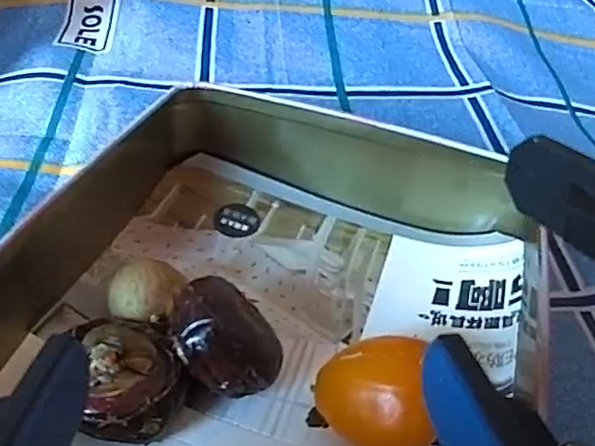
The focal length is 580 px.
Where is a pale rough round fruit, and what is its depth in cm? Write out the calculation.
Pixel: (139, 291)
Opposite edges: (143, 320), (149, 260)
Apparent span = sqrt((149 - 143)^2 + (320 - 260)^2) = 60 px
True span ≈ 1.9 cm
Depth = focal length * true span / apparent span = 580 * 1.9 / 60 = 18.4 cm
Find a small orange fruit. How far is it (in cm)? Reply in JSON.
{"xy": [366, 390], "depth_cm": 14.2}
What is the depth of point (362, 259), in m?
0.221
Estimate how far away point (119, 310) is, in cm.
17.0
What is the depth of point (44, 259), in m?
0.174
